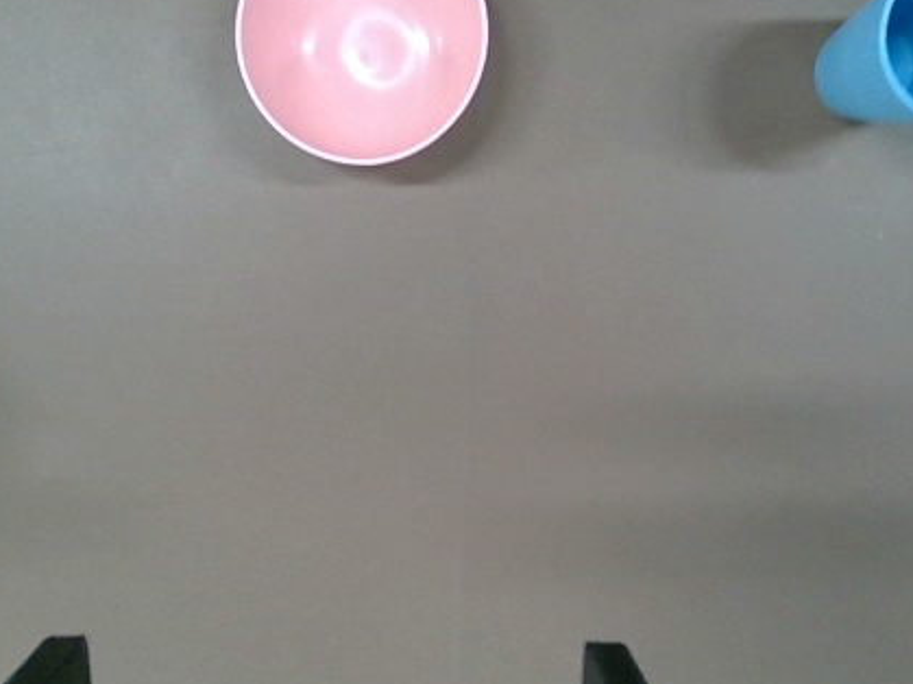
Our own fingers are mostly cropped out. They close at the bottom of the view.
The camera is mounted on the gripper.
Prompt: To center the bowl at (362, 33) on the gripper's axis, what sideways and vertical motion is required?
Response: The gripper should go 1 cm left and 21 cm up.

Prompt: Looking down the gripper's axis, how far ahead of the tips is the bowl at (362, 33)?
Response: Around 35 cm forward.

